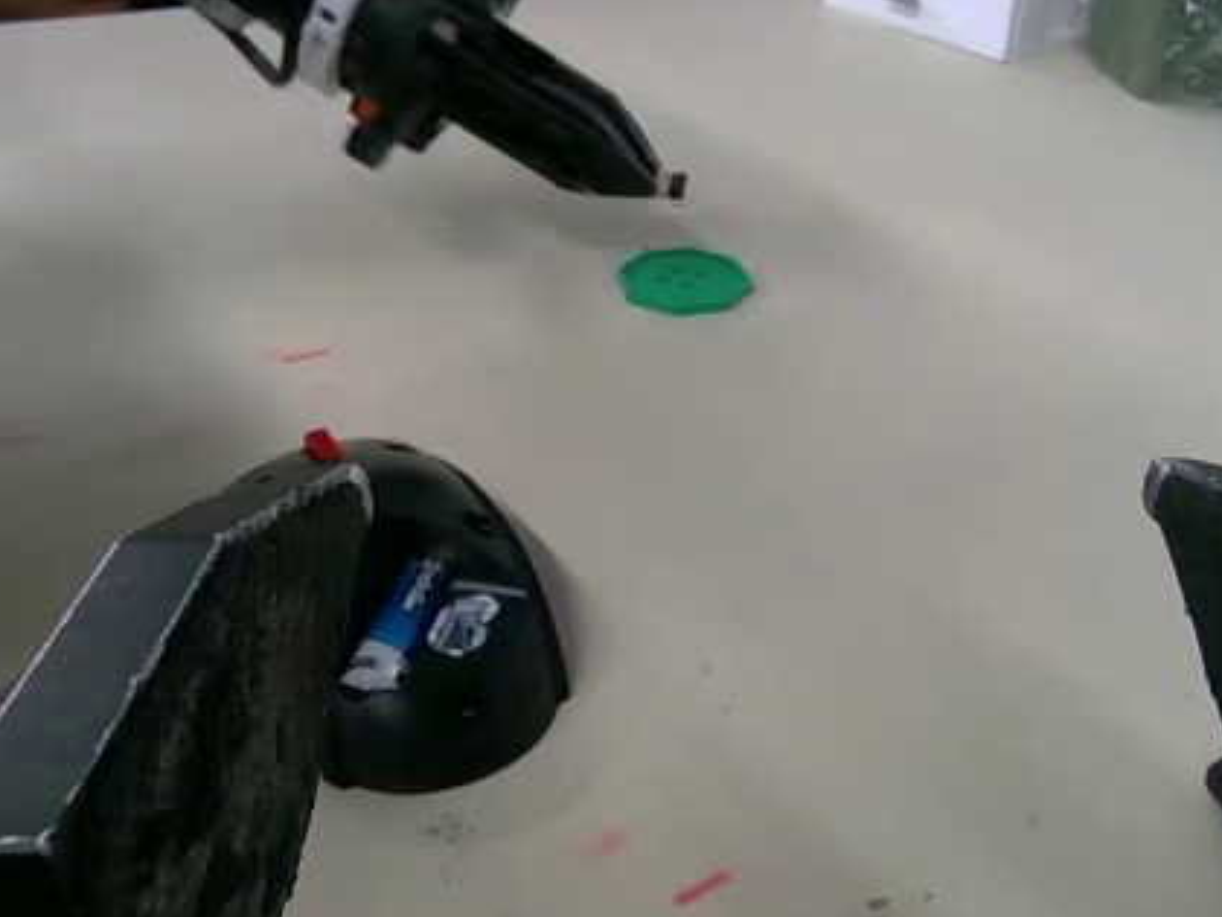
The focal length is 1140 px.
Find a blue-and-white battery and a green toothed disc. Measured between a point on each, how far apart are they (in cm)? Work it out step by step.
Blue-and-white battery: at (379, 662), depth ≈ 21.3 cm
Green toothed disc: at (679, 278), depth ≈ 41.5 cm
Difference in the image plane ≈ 11.5 cm
Depth difference = 41.5 - 21.3 = 20.2 cm
Total distance = √(difference in the image plane² + depth difference²) = √(11.5² + 20.2²) = 23.2 cm
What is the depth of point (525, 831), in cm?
21.9
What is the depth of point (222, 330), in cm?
38.0
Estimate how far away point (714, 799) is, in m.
0.227
